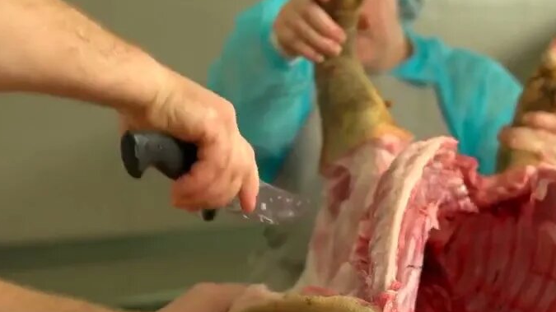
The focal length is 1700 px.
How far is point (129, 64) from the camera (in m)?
1.481
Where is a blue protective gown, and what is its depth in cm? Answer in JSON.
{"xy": [293, 90], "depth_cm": 242.8}
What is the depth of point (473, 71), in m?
2.769
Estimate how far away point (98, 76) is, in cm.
145.4
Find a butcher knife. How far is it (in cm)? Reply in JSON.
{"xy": [180, 165], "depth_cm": 154.7}
